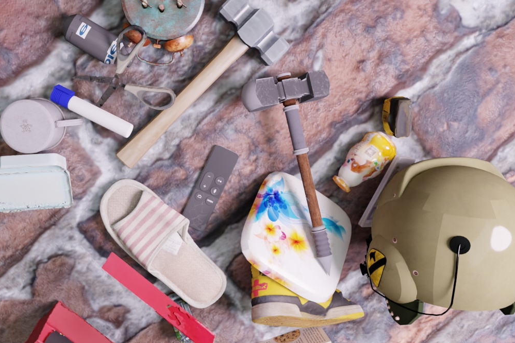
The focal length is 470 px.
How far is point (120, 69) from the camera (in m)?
0.705
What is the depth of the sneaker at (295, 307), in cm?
81.1
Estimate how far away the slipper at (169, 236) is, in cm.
77.8
